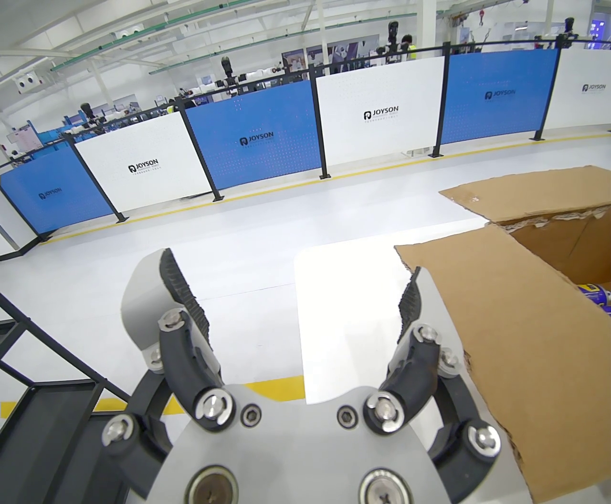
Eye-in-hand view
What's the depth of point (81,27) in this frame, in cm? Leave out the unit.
473.4
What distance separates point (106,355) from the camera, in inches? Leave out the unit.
49.2
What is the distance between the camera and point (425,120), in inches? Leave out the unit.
101.0
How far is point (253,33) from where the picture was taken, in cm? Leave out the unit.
549.2
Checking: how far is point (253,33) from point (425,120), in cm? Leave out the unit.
568.1
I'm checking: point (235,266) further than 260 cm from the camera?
No.
